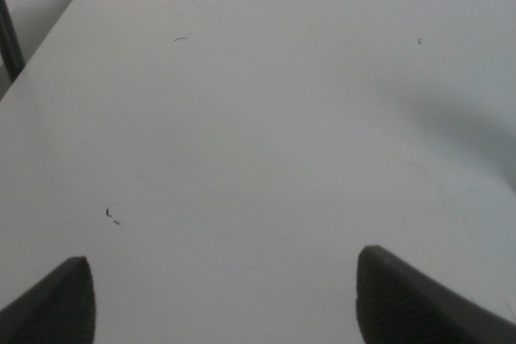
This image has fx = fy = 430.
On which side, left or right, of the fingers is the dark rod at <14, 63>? left
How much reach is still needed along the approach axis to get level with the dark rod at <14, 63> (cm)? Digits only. 33.3
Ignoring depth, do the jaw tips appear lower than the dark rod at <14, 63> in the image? yes
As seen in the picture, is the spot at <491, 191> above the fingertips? yes
